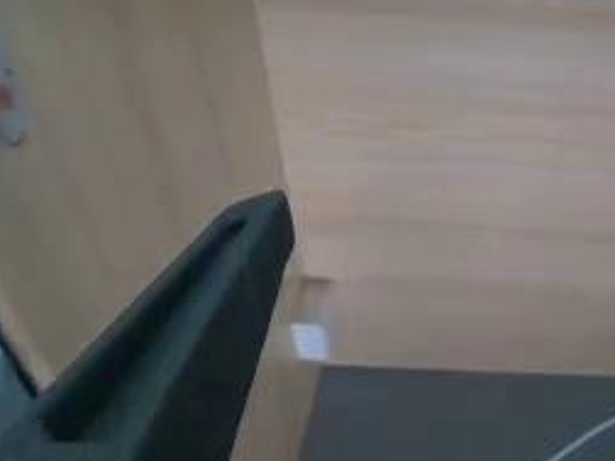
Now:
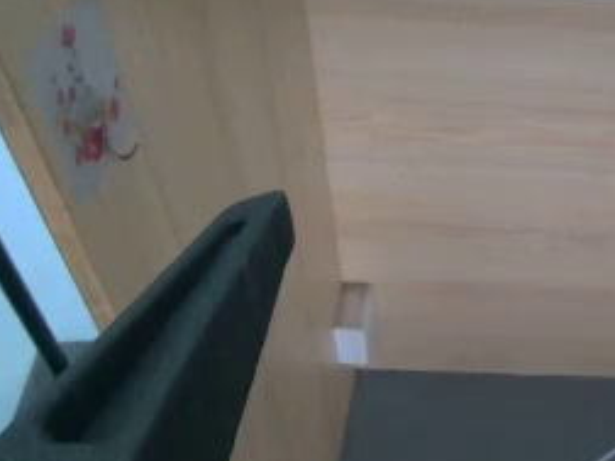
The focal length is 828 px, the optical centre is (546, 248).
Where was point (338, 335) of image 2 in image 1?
[296, 330]
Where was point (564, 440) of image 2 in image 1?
[526, 437]
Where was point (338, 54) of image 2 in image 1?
[287, 49]
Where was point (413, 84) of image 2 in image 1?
[364, 79]
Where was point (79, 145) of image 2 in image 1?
out of view
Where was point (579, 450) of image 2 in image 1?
[541, 447]
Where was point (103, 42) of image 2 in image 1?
out of view
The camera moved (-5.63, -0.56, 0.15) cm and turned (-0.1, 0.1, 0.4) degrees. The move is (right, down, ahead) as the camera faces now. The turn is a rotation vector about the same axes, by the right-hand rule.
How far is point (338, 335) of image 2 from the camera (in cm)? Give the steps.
Match in image 1: (296, 330)
Lens distortion: small
Corrected for the turn = (296, 330) rotated by (0.1, -0.1, -0.4) degrees = (295, 330)
Disparity in x = 295 - 338 = -43 px
Pixels from centre = 295 - 546 = -251 px
Depth = (focal length × move right - pixels from centre × move ahead) / disparity = (828 × (-5.63) - (-251) × 0.15) / (-43) = (-4661.64 - (-37.65)) / (-43) = -4623.99 / (-43) = 107.5 cm
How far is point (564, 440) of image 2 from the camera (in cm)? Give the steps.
Match in image 1: (526, 437)
Lens distortion: small
Corrected for the turn = (526, 437) rotated by (0.1, -0.1, -0.4) degrees = (526, 436)
Disparity in x = 526 - 564 = -38 px
Pixels from centre = 526 - 546 = -20 px
Depth = (focal length × move right - pixels from centre × move ahead) / disparity = (828 × (-5.63) - (-20) × 0.15) / (-38) = (-4661.64 - (-3)) / (-38) = -4658.64 / (-38) = 122.6 cm
